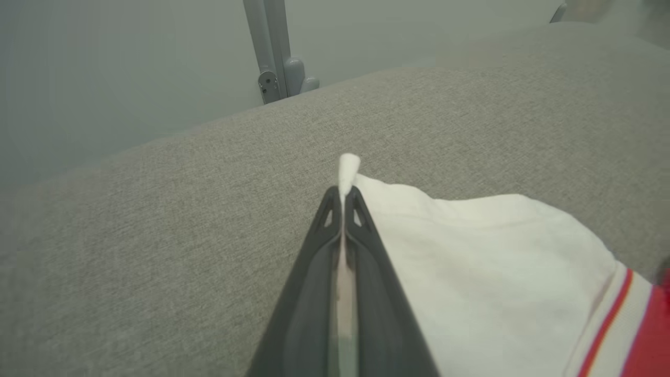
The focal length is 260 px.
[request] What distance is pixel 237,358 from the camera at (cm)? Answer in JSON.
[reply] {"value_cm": 10.0}
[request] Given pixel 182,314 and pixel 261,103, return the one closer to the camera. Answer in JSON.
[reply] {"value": "pixel 182,314"}
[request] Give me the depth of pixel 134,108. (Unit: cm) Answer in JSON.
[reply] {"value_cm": 40.8}
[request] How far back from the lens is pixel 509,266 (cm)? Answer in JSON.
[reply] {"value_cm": 12.3}
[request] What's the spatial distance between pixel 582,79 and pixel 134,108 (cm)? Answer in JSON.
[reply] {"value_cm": 60.3}
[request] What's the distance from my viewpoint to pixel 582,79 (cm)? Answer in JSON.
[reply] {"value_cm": 25.1}
